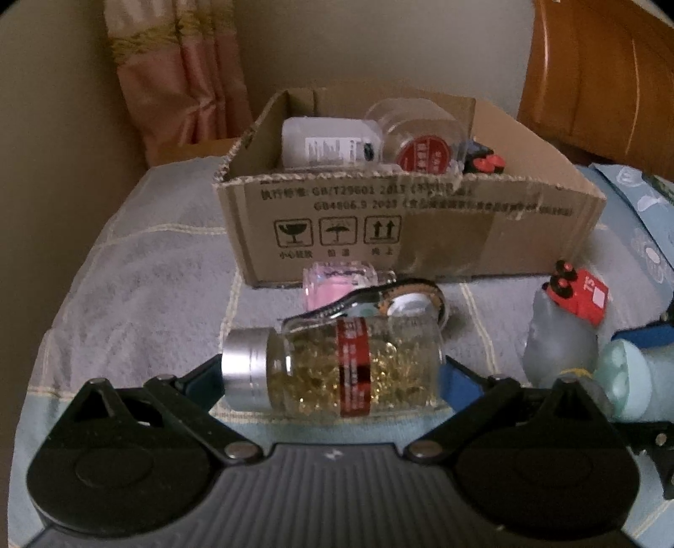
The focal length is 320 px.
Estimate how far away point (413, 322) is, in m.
0.127
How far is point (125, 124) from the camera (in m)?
0.457
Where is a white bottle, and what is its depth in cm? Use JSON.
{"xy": [310, 141], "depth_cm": 23.6}
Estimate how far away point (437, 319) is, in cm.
16.0
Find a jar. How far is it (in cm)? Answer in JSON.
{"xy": [375, 366], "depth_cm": 11.6}
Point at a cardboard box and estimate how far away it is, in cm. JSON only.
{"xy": [434, 227], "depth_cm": 16.6}
